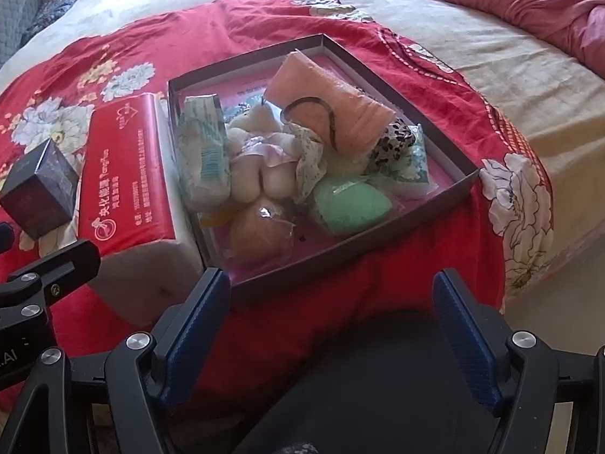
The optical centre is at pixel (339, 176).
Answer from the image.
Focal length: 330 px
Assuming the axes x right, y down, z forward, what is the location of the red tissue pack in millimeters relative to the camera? (-149, -10, 203)
